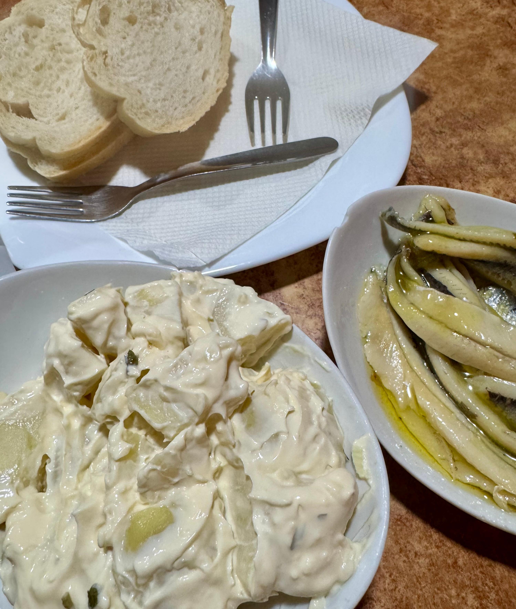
### Depth estimate for the fork handle at pixel x=248, y=159, please. Answer in mm.
Judging by eye, the fork handle at pixel x=248, y=159 is 383 mm from the camera.

### does the fork tines at pixel x=45, y=201 exceed 760 mm in distance from the camera
Answer yes or no.
no

### Quick one: depth of point x=355, y=174, in mm?
The scene depth at point x=355, y=174 is 384 mm.

### What depth does the camera see the stainless steel fork at pixel x=126, y=196 at, in mm?
In camera coordinates, the stainless steel fork at pixel x=126, y=196 has a depth of 376 mm.

### From where this photo was taken, how far away is point x=510, y=276, in mm?
The scene depth at point x=510, y=276 is 351 mm.

